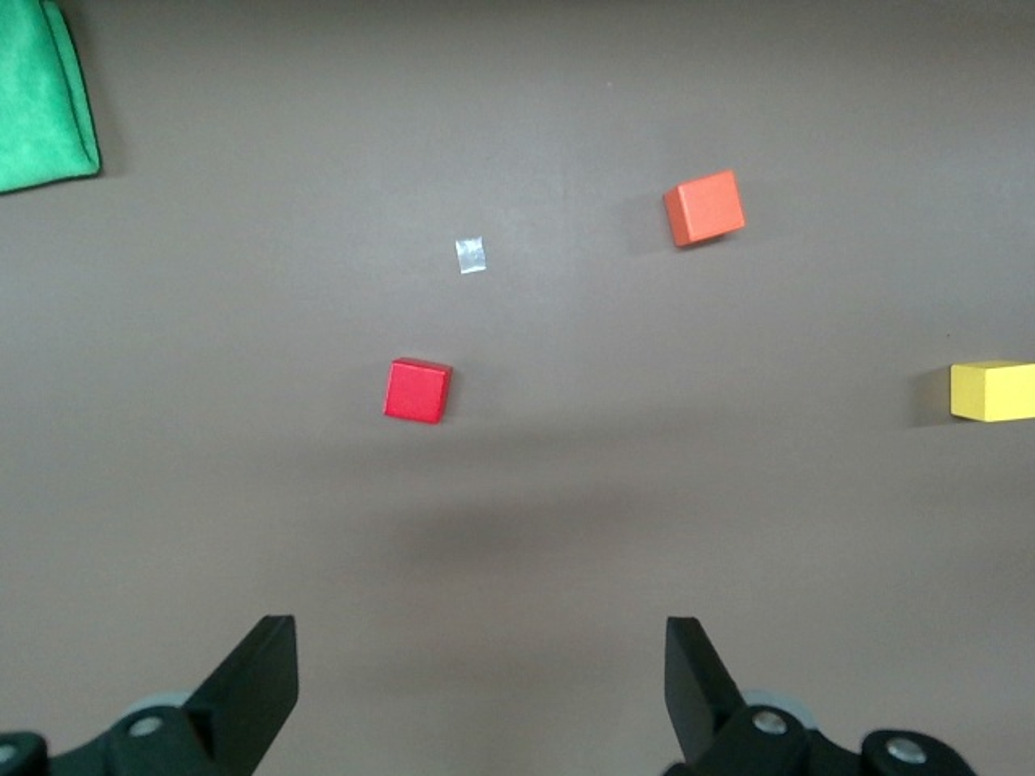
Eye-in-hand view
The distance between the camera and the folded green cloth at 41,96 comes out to 532 mm.
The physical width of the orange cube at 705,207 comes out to 64 mm.
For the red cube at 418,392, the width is 54 mm.
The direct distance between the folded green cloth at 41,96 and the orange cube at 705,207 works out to 575 mm.
